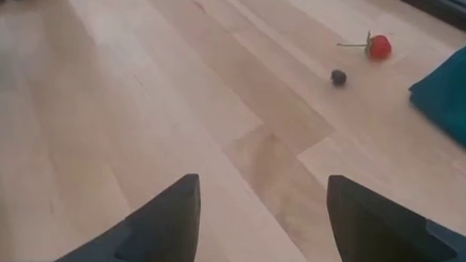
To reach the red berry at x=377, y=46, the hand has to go right.
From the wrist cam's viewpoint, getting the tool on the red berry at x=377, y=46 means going up.
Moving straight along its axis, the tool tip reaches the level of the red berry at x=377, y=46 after 27 centimetres.
